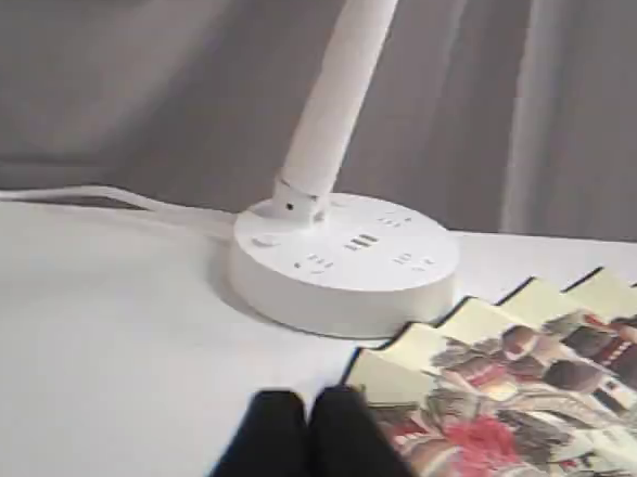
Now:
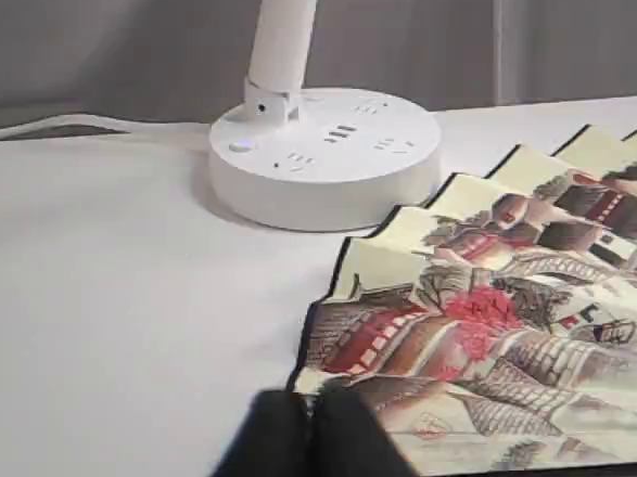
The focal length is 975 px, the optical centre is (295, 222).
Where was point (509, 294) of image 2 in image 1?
[512, 427]
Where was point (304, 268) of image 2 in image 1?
[312, 372]
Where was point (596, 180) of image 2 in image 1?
[604, 324]
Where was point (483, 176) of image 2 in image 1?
[494, 303]
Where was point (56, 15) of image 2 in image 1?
[88, 83]
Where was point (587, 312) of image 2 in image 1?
[586, 458]
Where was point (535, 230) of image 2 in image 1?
[541, 365]
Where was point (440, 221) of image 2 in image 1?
[449, 343]
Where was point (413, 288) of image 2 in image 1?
[418, 408]
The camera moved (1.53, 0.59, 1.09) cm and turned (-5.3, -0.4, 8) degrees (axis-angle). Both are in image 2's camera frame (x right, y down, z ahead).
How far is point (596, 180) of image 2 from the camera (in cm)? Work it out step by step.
In image 1: (604, 324)
Lens distortion: small
Corrected for the turn = (604, 324) rotated by (5.3, 0.4, -8) degrees = (615, 190)
Disparity in x = 615 - 596 = 19 px
Pixels from centre = 615 - 295 = 320 px
Depth = (focal length * move right - pixels from centre * move ahead) / disparity = (975 * 1.53 - 320 * 1.09) / 19 = (1491.75 - 348.8) / 19 = 1142.95 / 19 = 60.2 cm
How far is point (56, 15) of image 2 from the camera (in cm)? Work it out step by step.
In image 1: (88, 83)
Lens distortion: small
Corrected for the turn = (88, 83) rotated by (5.3, 0.4, -8) degrees = (68, 20)
Disparity in x = 68 - 56 = 12 px
Pixels from centre = 68 - 295 = -227 px
Depth = (focal length * move right - pixels from centre * move ahead) / disparity = (975 * 1.53 - (-227) * 1.09) / 12 = (1491.75 - (-247.43)) / 12 = 1739.18 / 12 = 144.9 cm
